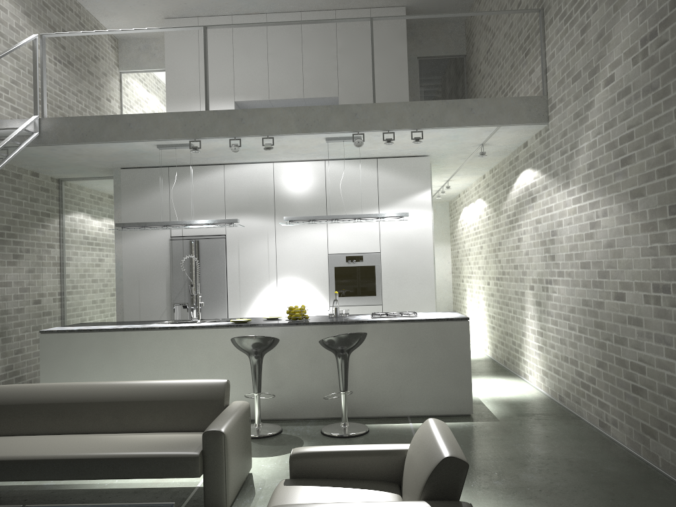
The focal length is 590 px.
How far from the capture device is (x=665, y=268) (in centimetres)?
397

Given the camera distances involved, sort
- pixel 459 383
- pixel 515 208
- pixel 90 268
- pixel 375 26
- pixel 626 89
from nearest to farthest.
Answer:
1. pixel 626 89
2. pixel 459 383
3. pixel 515 208
4. pixel 90 268
5. pixel 375 26

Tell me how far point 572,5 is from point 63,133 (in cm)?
543

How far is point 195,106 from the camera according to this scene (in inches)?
399

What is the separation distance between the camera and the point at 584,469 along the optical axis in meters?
4.22

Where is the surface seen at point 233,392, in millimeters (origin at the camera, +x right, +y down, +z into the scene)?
(-1060, 1408, 5932)

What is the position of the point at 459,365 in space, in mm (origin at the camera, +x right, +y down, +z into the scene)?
(1210, 1117, 5846)

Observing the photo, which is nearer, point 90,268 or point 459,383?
point 459,383

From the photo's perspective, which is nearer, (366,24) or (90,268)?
(90,268)

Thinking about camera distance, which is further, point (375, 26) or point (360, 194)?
point (375, 26)

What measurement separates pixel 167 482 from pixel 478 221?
7369 millimetres

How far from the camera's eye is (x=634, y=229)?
4.41m

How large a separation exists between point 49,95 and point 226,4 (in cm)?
324

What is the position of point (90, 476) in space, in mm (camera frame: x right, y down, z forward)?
(-1504, 1351, 3551)

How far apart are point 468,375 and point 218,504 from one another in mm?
3060

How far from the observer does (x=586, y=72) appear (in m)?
5.21

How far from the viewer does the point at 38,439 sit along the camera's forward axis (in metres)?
3.99

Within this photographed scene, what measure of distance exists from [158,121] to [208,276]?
2.26 meters

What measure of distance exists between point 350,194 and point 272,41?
12.7 ft

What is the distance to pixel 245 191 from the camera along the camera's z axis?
26.0ft

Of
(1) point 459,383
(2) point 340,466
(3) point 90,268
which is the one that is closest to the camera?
(2) point 340,466

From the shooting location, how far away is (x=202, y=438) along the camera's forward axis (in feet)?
11.8

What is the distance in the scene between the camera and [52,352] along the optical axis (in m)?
6.02
